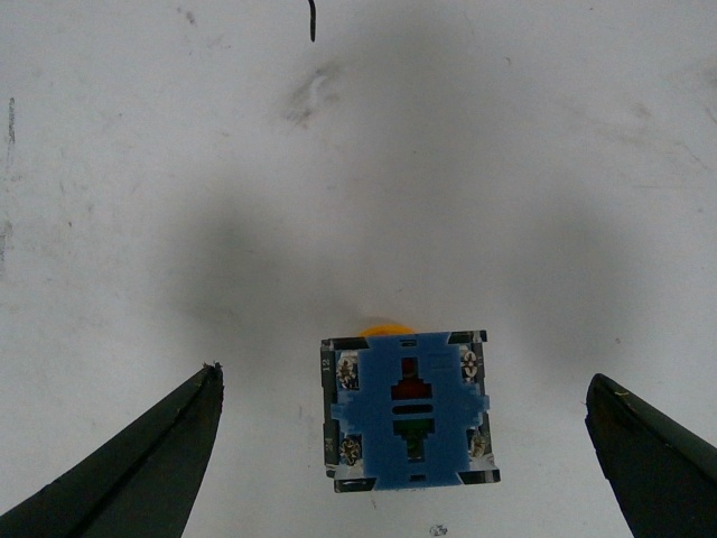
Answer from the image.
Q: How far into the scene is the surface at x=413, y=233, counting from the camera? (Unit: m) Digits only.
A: 0.170
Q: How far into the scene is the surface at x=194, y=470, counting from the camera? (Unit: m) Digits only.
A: 0.088
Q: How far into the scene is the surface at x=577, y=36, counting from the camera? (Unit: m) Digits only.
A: 0.183
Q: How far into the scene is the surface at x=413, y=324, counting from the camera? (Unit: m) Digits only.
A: 0.165
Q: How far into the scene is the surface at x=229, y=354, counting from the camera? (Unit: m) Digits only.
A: 0.162
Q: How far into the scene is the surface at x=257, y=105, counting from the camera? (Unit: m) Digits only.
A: 0.177
